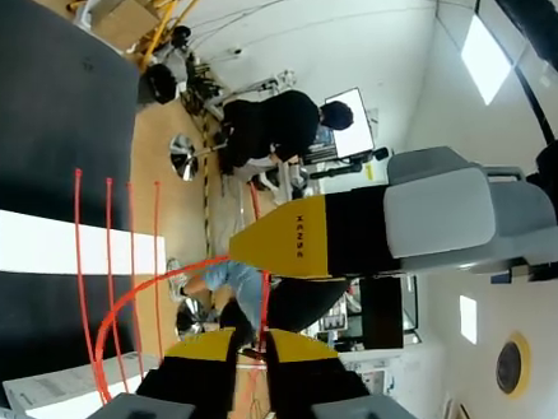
Measured from the camera, the bars at pixel x=56, y=245 is 0.22 metres away.
Relative to the camera, the spot at x=162, y=139 sits at a depth of 1.76 metres.
Between the spot at x=173, y=36 and the bars at pixel x=56, y=245, the distance is 1.88 metres.
Of the pair the spot at x=274, y=152 and the spot at x=194, y=37, the one farther out is the spot at x=194, y=37.
A straight line from the spot at x=162, y=139 to the spot at x=393, y=340 would be 2.32 metres long.
The spot at x=393, y=340 appears at a camera distance of 1.79 metres.
The spot at x=173, y=36 has a depth from the camera of 1.52 metres.
